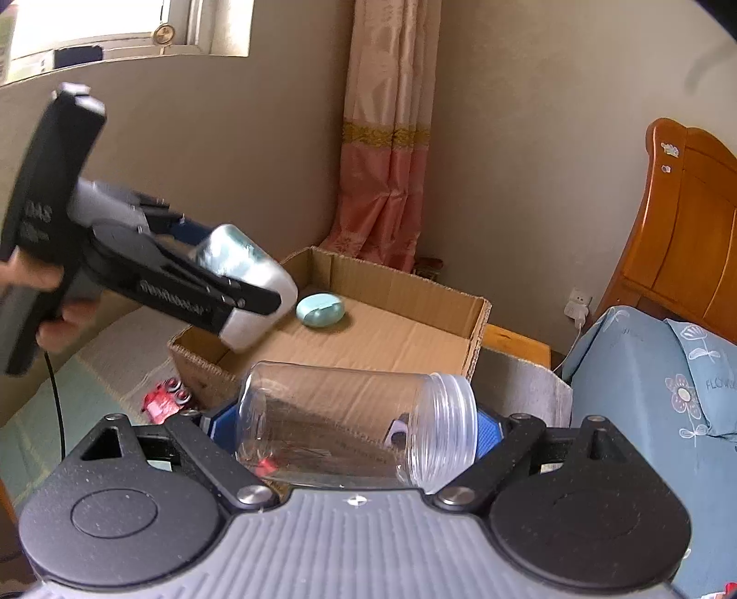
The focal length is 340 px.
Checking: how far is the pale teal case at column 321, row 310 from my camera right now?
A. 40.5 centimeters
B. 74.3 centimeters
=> A. 40.5 centimeters
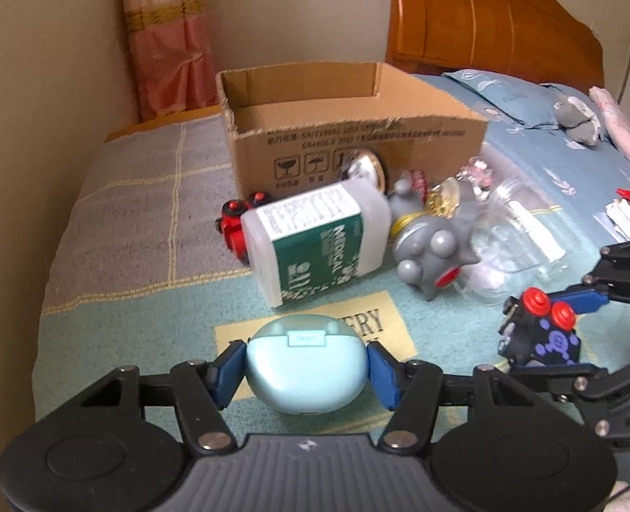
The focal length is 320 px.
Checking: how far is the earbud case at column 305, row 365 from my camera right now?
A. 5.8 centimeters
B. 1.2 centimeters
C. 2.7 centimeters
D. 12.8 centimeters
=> D. 12.8 centimeters
